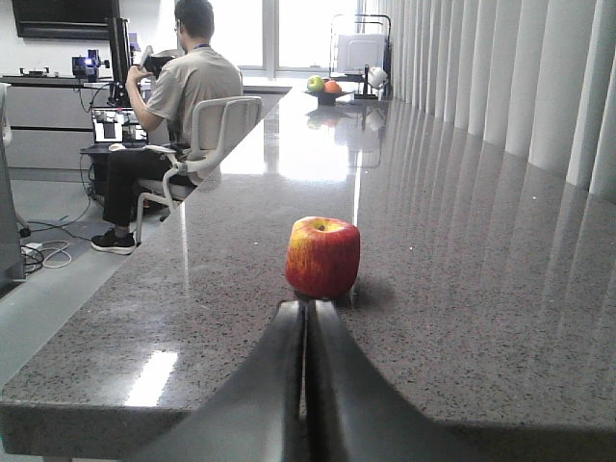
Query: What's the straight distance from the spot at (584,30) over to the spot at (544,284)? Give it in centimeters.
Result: They're about 62.0 centimeters apart.
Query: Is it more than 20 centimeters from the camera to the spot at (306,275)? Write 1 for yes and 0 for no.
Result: 1
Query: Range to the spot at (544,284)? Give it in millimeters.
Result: 464 millimeters from the camera.
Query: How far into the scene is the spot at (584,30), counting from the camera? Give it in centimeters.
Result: 85.5 centimeters from the camera.
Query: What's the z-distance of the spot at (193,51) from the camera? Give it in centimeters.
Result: 225.5 centimeters, roughly.
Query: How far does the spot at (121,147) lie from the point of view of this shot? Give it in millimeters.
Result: About 3077 millimeters.
